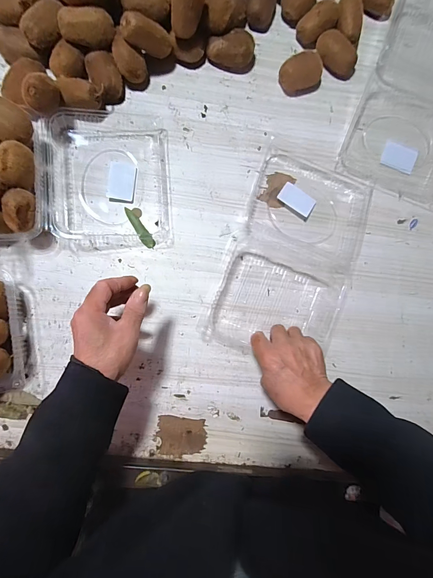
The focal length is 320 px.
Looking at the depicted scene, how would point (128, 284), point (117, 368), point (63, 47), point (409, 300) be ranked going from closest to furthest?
point (117, 368), point (128, 284), point (63, 47), point (409, 300)

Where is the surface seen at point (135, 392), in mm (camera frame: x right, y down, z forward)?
(-126, 163, 494)

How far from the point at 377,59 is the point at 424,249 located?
34.1cm

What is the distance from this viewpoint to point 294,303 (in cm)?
52.1

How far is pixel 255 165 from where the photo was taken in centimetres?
52.9

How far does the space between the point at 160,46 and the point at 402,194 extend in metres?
0.460

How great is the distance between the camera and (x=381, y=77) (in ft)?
1.800

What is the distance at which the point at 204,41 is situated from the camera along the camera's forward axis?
1.643 ft

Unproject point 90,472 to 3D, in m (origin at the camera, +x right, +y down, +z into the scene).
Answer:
(-0.136, 0.199, 0.342)

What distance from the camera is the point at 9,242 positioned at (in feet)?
1.608

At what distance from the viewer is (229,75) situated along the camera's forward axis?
532 millimetres

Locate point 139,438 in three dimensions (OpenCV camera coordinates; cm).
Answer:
(-12.0, 23.2, 49.1)

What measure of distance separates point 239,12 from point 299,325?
1.699 ft

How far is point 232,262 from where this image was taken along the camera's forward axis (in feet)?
1.688

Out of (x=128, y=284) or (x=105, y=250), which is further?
(x=105, y=250)

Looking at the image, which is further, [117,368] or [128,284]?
[128,284]

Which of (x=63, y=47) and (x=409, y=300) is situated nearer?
(x=63, y=47)

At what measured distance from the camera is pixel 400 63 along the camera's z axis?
55.5 cm

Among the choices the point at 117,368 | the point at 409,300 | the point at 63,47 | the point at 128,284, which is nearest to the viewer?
the point at 117,368

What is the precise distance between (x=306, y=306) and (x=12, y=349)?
1.442 ft

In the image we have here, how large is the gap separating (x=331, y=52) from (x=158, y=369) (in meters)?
0.594

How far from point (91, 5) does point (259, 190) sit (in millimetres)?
353

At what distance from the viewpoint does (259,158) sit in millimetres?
530
